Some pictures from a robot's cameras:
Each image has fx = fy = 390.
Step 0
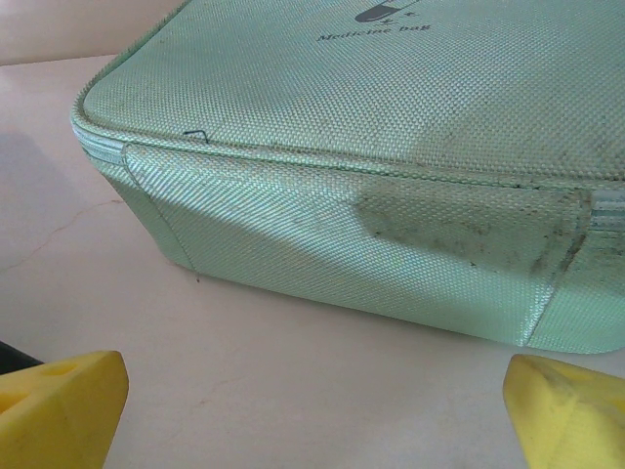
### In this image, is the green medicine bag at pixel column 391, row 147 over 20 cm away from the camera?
No

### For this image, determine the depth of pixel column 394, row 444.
14.2 cm

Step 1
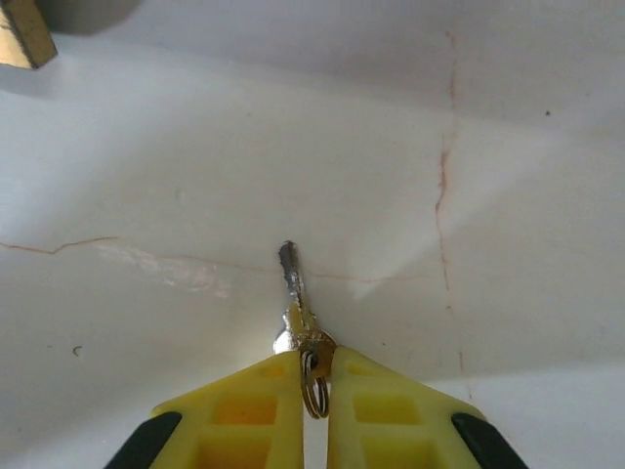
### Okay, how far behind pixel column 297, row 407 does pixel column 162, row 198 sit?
2.2 cm

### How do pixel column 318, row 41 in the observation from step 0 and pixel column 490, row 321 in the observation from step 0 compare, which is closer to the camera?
Pixel column 490, row 321 in the observation from step 0

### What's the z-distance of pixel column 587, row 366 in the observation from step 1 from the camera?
9.0 cm

